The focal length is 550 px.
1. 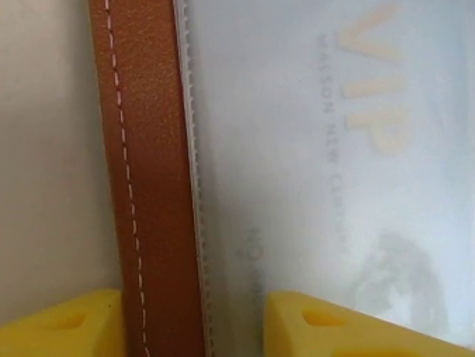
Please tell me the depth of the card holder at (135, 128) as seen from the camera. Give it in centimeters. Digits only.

8.7

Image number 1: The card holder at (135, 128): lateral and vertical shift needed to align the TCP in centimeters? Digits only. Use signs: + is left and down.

0.9, -3.2

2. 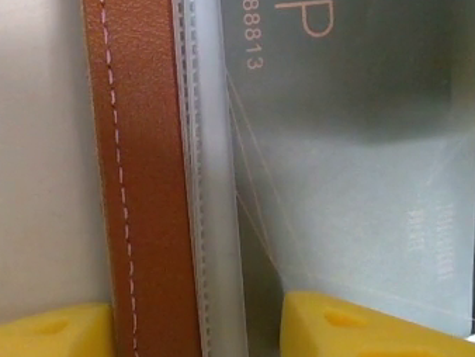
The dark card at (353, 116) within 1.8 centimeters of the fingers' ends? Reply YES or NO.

NO

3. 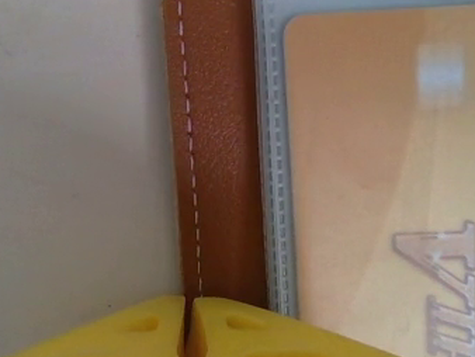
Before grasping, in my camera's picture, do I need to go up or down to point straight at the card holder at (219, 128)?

up

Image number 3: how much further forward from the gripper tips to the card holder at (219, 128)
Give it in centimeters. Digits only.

0.6

